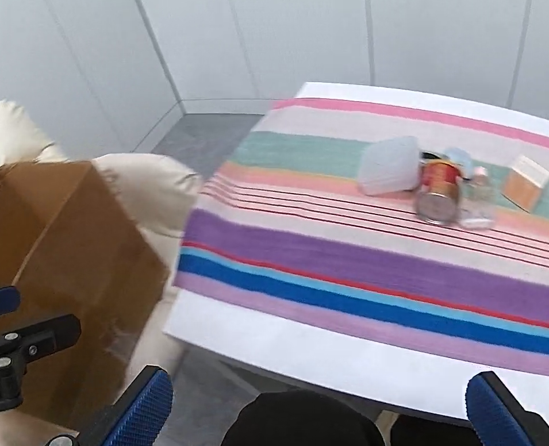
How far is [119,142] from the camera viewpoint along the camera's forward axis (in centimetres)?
129.9

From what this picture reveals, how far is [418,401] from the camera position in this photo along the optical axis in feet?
0.93

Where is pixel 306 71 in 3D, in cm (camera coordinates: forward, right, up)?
(118.1, 10.1, 54.2)

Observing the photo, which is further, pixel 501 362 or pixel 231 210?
pixel 231 210

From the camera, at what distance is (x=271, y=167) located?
0.53 meters

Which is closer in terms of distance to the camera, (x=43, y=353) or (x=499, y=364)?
(x=43, y=353)

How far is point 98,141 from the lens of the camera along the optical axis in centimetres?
120.1

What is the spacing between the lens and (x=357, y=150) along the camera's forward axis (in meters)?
0.51

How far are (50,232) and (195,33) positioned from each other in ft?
3.86

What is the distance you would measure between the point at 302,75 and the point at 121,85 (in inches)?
27.38

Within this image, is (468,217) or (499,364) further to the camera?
(468,217)

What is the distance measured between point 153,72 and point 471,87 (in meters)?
1.22

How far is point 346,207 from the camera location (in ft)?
1.47

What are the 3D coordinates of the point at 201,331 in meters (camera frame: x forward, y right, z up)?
(0.385, -0.085, -0.121)

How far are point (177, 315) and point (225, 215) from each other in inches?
5.82

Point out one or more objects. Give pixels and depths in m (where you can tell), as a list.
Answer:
- tan carton [524, 184]: 0.366 m
- small clear bottle [479, 200]
- translucent plastic case [387, 170]: 0.423 m
- open cardboard box [43, 265]: 0.295 m
- white table [373, 368]: 0.316 m

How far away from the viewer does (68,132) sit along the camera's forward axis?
106.6 centimetres

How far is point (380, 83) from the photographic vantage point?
3.593 feet
